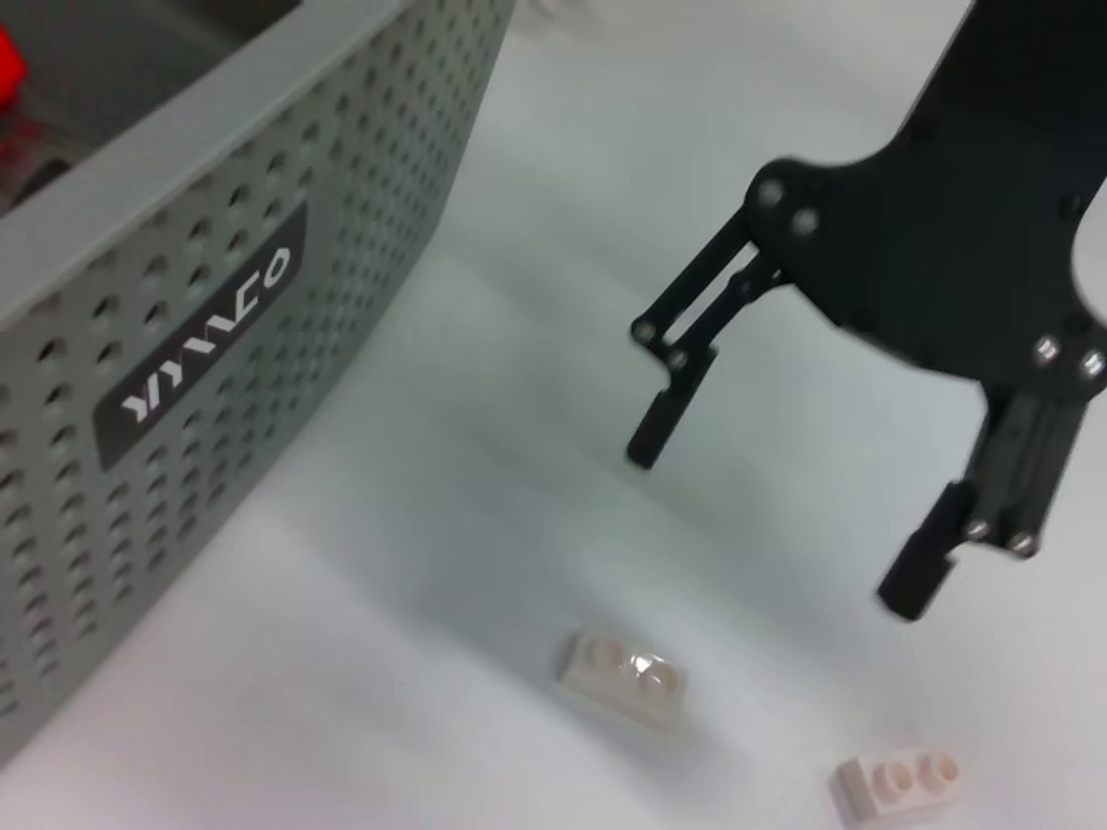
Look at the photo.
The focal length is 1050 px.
1. With respect to the white two-stud block located at [625, 678], what is the relative position of the white logo located at [140, 405] along the camera's left/right, up/down and forward/back axes?
[a] left 88 mm; down 70 mm; back 101 mm
[b] left 88 mm; up 70 mm; back 101 mm
[c] right 88 mm; up 70 mm; back 101 mm
[d] right 88 mm; down 70 mm; back 101 mm
[b] left 88 mm; up 70 mm; back 101 mm
2. Would the gripper, opening to 31 mm, be too small for the white two-stud block located at [625, 678]?
[a] No
[b] Yes
[a] No
